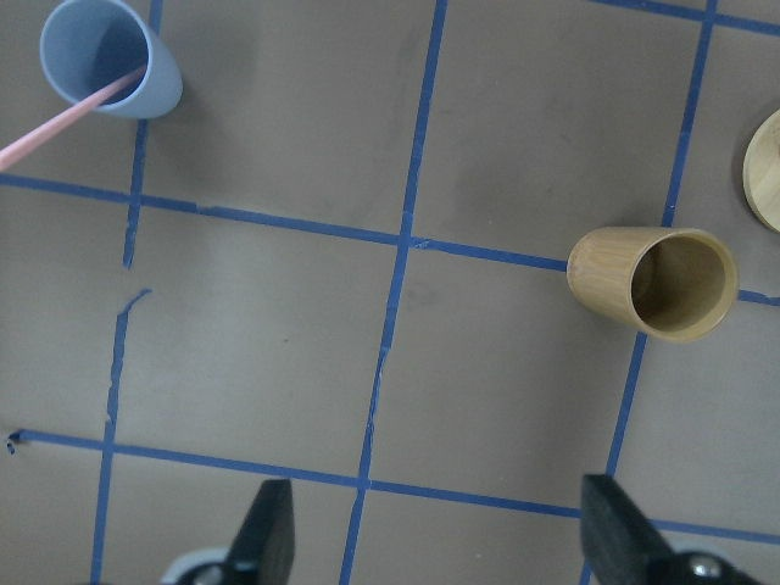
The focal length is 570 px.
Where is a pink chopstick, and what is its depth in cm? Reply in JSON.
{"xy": [50, 128], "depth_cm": 35.3}
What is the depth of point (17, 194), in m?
0.511
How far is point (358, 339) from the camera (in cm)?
53.5
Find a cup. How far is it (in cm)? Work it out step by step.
Pixel: (667, 280)
Edge pixels: (569, 285), (737, 285)
Size in the image = 737 - 569 = 168 px
Physical size: about 14.4 cm
Depth = focal length * physical size / size in the image = 570 * 14.4 / 168 = 48.9 cm
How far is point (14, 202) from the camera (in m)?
0.512
